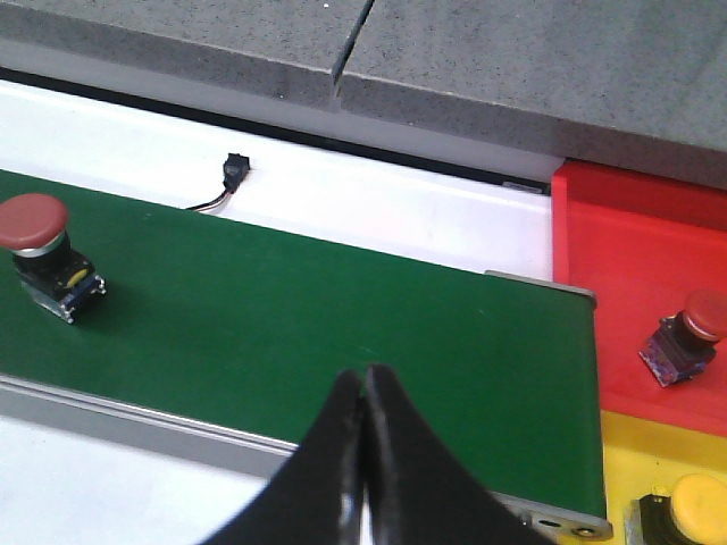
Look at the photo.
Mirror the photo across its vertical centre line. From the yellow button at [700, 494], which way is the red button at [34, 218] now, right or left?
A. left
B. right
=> B
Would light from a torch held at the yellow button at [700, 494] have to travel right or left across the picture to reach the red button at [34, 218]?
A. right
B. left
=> B
